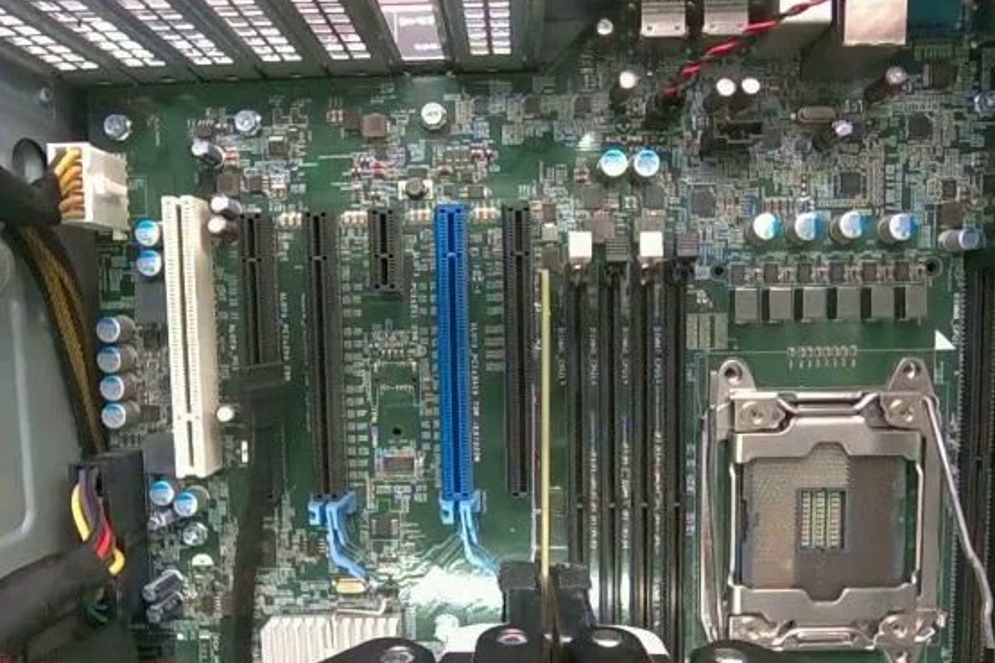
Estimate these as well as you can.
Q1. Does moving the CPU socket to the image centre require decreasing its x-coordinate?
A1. yes

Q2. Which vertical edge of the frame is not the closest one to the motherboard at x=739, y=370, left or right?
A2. left

